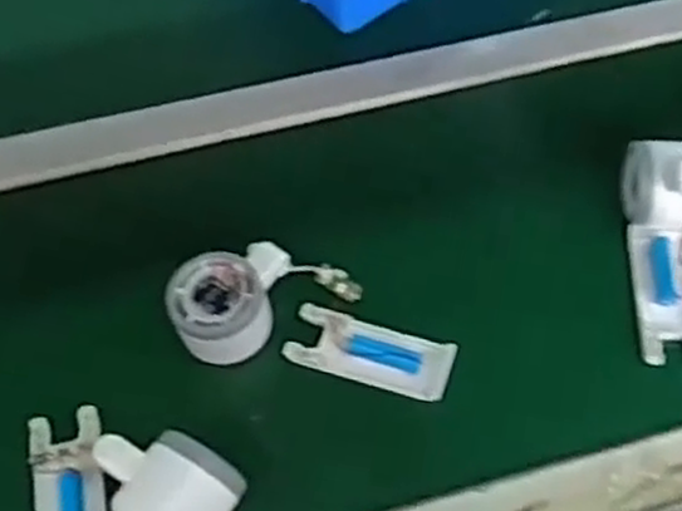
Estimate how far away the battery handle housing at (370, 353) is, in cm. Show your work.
Edge pixels: (286, 342), (447, 387)
Actual span ≈ 11.0 cm
Span in the image = sqrt((447 - 286)^2 + (387 - 342)^2) = 167 px
Focal length ≈ 960 px
Distance = focal length * actual span / span in the image = 960 * 11.0 / 167 = 63.2 cm
